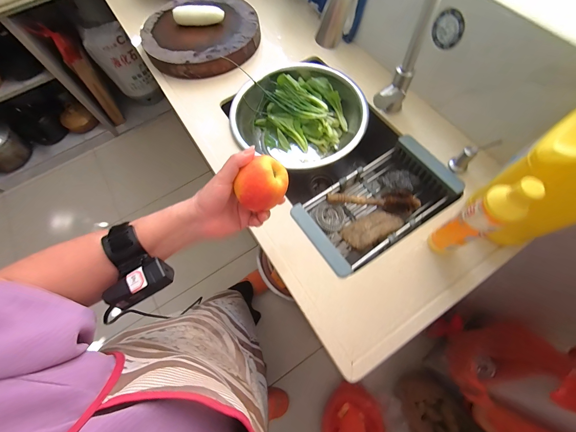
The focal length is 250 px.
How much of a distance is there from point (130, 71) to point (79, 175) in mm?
769

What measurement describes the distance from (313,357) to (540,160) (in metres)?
1.120

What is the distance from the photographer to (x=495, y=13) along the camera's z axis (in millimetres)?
531

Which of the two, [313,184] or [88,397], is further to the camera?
[313,184]

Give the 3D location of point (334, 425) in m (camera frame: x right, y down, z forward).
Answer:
(0.187, 0.848, 1.022)

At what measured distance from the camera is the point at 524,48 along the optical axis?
51.2cm

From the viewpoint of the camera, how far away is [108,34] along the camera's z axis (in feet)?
4.454

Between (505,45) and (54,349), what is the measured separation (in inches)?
33.44

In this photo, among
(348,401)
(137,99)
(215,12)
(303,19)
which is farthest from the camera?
(137,99)

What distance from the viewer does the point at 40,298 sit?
234mm

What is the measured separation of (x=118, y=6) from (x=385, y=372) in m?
1.953

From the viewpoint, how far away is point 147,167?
6.162 ft

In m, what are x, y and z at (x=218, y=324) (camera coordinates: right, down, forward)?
(-0.151, 0.237, 0.550)

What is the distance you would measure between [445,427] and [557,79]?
1.193 m

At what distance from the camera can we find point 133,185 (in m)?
1.893

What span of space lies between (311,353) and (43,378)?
118.6cm

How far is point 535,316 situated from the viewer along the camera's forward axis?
2.350ft

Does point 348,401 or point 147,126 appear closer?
point 348,401

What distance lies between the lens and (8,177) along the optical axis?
4.910 ft

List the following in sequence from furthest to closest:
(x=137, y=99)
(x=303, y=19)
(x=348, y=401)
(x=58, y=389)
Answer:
(x=137, y=99) → (x=348, y=401) → (x=303, y=19) → (x=58, y=389)

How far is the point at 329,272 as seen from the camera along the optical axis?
52.7cm

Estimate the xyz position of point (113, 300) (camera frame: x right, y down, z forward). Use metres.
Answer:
(-0.191, 0.093, 0.278)

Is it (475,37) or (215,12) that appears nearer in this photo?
(475,37)
